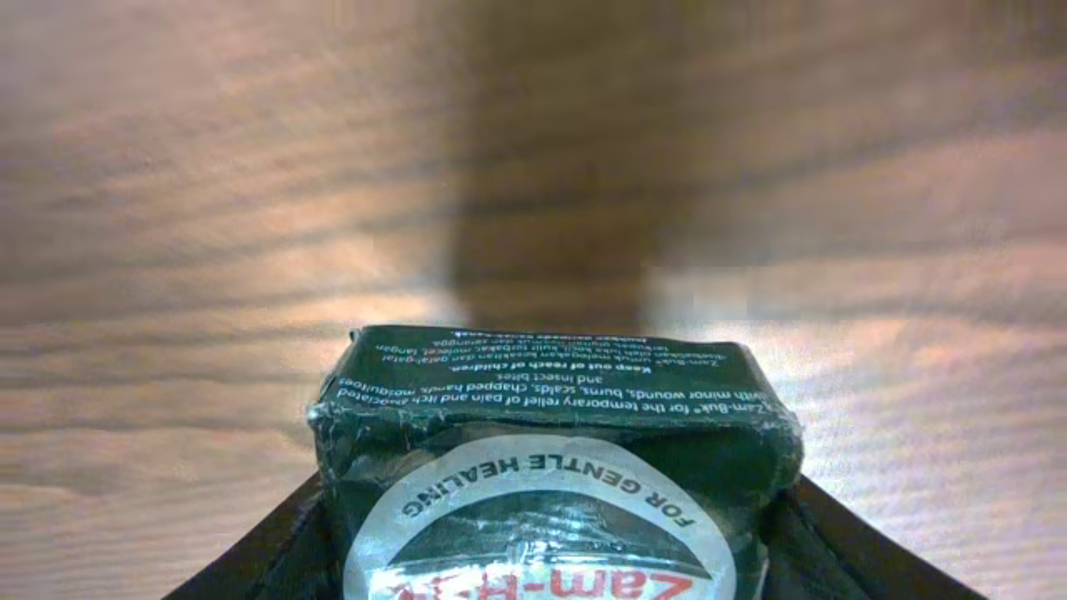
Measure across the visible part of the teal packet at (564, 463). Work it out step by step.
Actual size ≈ 6.1 cm
Endpoints: (319, 463), (799, 463)
Size in the image = 799 - 319 = 480 px
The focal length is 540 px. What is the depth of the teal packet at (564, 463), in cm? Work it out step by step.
Depth = focal length × actual size / size in the image = 540 × 6.1 / 480 = 6.9 cm
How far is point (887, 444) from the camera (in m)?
0.14
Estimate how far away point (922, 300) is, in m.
0.13
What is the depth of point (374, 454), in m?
0.07
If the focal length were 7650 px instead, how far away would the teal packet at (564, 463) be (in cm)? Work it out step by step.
Depth = focal length × actual size / size in the image = 7650 × 6.1 / 480 = 97.2 cm
